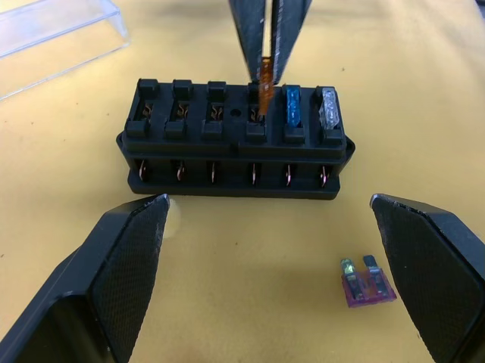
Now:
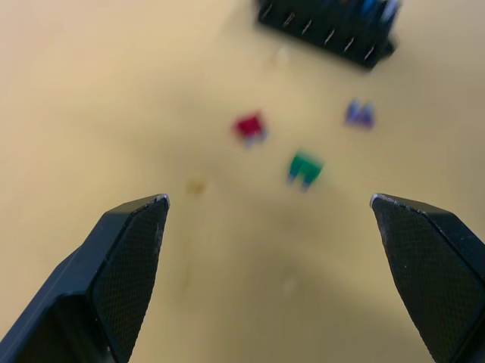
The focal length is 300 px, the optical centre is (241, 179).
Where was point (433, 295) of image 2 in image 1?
on the gripper
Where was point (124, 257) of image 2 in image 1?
on the gripper
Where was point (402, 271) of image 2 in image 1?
on the gripper
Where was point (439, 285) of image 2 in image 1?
on the gripper
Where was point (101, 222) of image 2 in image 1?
on the gripper
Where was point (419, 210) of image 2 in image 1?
on the gripper
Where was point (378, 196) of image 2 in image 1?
on the gripper
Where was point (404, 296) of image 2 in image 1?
on the gripper
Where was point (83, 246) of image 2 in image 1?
on the gripper
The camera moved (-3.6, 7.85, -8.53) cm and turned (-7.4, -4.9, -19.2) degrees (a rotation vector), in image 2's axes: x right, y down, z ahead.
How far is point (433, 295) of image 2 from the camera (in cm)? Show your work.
Same point in image 1: it moves with the camera, so can't triangulate
Estimated depth ≈ 7.0 cm
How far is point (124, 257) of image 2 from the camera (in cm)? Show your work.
Same point in image 1: it moves with the camera, so can't triangulate
Estimated depth ≈ 6.7 cm
